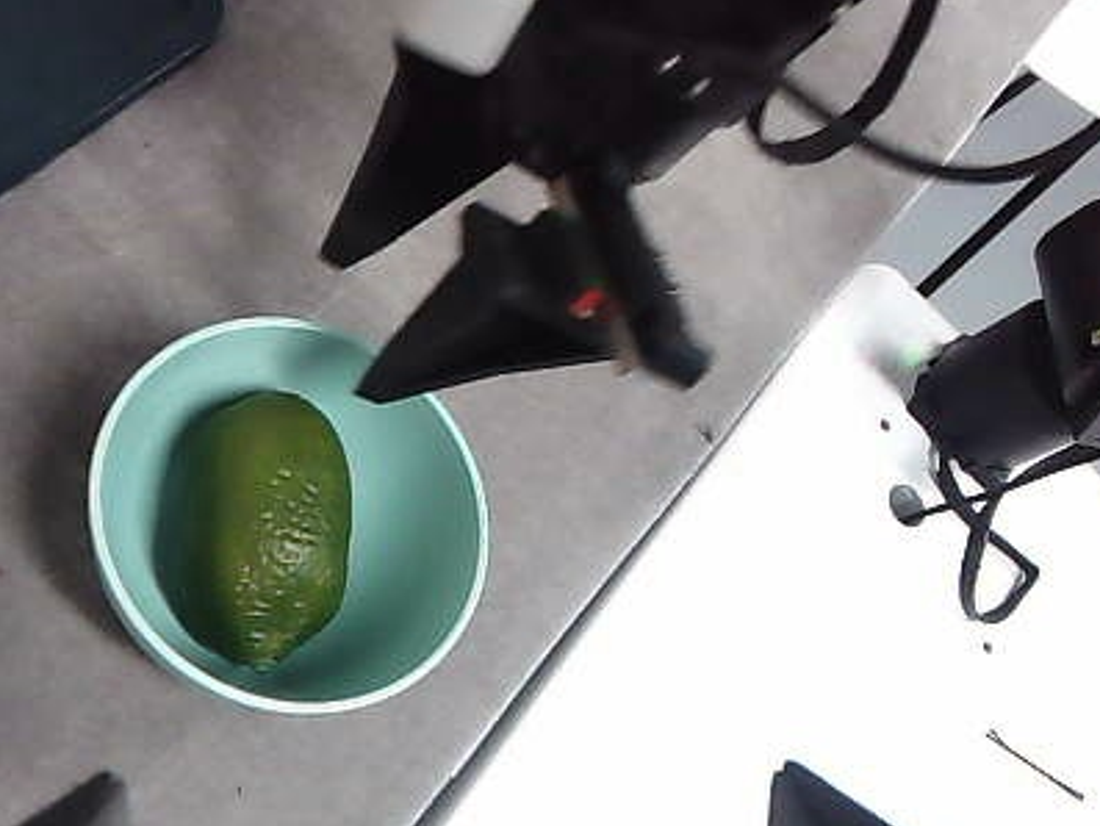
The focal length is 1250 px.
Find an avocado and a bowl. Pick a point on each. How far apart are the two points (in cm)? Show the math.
Avocado: at (270, 525), depth: about 36.5 cm
Bowl: at (419, 483), depth: about 40.8 cm
Offset across the image: about 4.4 cm
Depth offset = 40.8 - 36.5 = 4.3 cm
Distance = sqrt(offset across the image^2 + depth offset^2) = sqrt(4.4^2 + 4.3^2) = 6.2 cm
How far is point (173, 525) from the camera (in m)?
0.38
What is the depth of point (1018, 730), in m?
0.54
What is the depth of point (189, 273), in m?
0.44
